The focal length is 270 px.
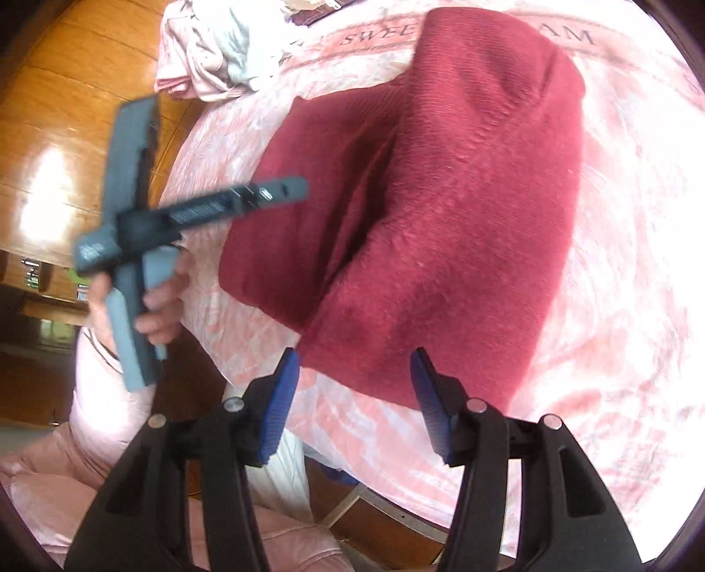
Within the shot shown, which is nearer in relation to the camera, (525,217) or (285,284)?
(525,217)

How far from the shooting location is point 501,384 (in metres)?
0.14

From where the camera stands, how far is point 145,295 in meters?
0.15

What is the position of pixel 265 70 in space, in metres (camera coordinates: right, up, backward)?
(-0.195, 0.480, -0.425)

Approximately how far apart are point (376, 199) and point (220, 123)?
0.60 metres

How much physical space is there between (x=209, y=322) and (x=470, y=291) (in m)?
0.34

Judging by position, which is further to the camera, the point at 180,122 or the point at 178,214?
the point at 180,122

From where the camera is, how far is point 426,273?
15.9 cm

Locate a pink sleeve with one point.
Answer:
(102, 396)

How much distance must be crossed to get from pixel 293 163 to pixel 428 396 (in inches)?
10.63

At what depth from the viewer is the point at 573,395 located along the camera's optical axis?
0.12m

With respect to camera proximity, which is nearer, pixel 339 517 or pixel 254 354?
pixel 254 354

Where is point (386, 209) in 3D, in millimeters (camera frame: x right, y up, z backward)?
(20, 51, -167)

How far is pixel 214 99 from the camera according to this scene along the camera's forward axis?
522mm

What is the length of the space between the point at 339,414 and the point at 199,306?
289mm

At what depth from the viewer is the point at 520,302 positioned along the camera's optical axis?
13.6cm

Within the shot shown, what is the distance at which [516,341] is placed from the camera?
0.14m

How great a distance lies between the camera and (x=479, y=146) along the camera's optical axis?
5.57 inches
